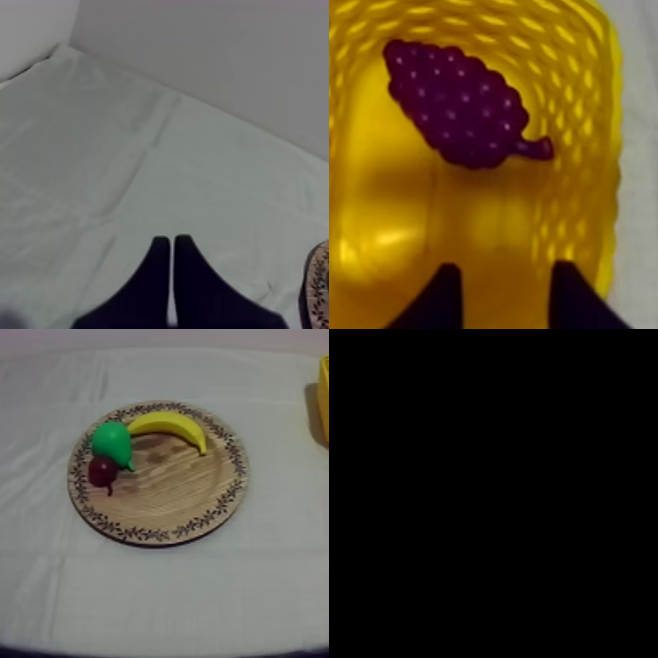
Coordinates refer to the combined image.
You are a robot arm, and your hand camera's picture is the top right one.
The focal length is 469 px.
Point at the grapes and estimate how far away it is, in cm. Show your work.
Location: (455, 102)
Edges: (422, 136), (501, 76)
Size in pixels = √((501 - 422)² + (136 - 76)²) = 99 px
Physical size ≈ 6.4 cm
Depth = focal length · physical size / size in pixels = 469 · 6.4 / 99 = 30.3 cm
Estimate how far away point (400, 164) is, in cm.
30.8
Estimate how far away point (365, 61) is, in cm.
29.9
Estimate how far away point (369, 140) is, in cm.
30.5
